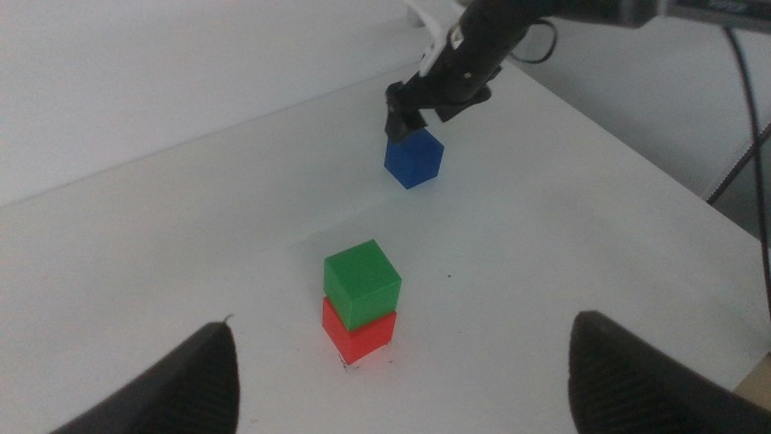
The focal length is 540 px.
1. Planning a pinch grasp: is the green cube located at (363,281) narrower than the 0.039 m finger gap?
No.
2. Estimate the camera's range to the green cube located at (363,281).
About 0.451 m from the camera.
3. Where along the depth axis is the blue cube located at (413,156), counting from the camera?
It's about 0.637 m away.
